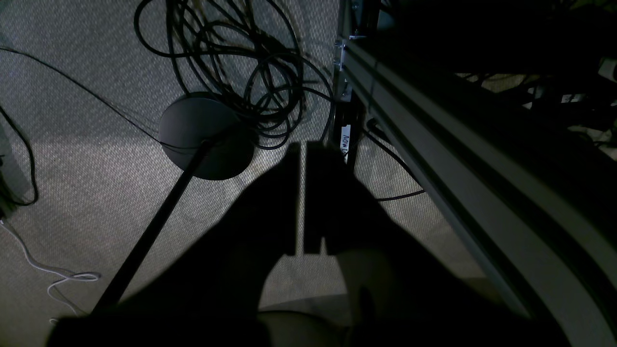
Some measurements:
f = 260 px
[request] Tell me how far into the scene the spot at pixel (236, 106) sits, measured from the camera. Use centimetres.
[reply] 72.0 cm
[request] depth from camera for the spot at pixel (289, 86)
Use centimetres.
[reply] 68.9 cm
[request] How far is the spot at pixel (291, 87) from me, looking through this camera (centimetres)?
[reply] 69.0 cm
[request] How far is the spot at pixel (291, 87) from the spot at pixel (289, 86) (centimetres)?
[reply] 0.4 cm
